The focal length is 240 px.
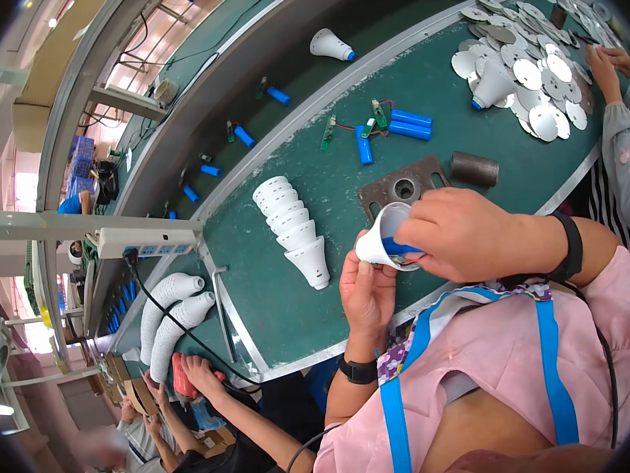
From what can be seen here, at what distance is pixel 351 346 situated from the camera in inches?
11.86

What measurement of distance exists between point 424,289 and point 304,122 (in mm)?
357

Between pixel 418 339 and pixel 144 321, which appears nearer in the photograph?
pixel 418 339

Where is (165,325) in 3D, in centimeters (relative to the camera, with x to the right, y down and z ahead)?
(-39.2, 23.5, 51.8)

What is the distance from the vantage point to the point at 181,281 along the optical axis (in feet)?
1.607

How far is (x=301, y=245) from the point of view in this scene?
0.354 m

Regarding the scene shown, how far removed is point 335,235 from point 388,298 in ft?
0.459

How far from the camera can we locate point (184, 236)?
465mm

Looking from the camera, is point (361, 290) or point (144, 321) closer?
point (361, 290)

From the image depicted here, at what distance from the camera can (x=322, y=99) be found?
405 mm

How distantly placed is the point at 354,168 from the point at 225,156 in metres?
0.308

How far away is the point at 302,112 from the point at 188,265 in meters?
0.454

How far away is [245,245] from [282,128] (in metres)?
0.244

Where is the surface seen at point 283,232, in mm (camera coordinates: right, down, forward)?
(-47, -6, 360)

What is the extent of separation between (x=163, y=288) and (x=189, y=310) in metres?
0.110

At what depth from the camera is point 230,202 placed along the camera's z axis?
490 mm

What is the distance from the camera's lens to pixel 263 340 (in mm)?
451

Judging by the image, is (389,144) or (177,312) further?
(177,312)

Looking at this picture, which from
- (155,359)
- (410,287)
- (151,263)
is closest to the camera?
(410,287)

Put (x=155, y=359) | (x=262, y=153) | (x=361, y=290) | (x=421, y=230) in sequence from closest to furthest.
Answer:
1. (x=421, y=230)
2. (x=361, y=290)
3. (x=262, y=153)
4. (x=155, y=359)

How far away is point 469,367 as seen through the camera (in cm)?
16.1

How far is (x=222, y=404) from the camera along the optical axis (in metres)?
0.435

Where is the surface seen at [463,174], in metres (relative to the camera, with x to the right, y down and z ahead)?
(0.207, -0.086, 0.284)
